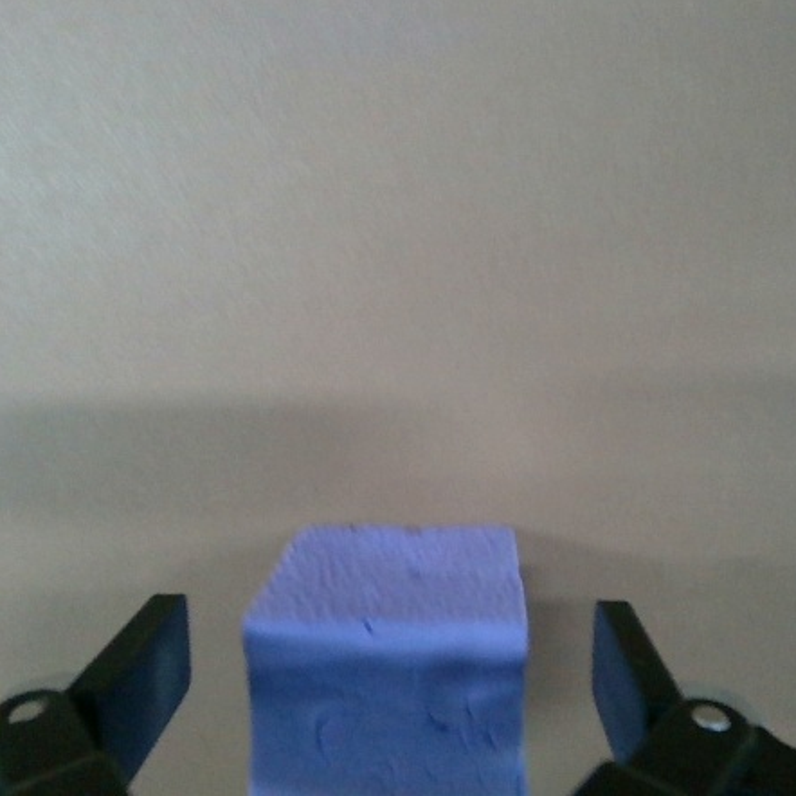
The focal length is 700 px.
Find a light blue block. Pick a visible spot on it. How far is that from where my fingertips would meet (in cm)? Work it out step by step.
Where the fingertips would meet: pixel (392, 635), depth ≈ 16.4 cm
Light blue block: pixel (384, 633), depth ≈ 12.7 cm
Ahead = object depth - fingertip depth = 12.7 - 16.4 = -3.7 cm
Right of the fingertips ≈ 0.1 cm
Down from the fingertips ≈ -1.5 cm
Straight-line distance = sqrt(ahead^2 + right^2 + down^2) = sqrt((-3.7)^2 + 0.1^2 + (-1.5)^2) = 4.0 cm
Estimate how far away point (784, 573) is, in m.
0.183
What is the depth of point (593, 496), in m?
0.183
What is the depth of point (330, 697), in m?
0.127
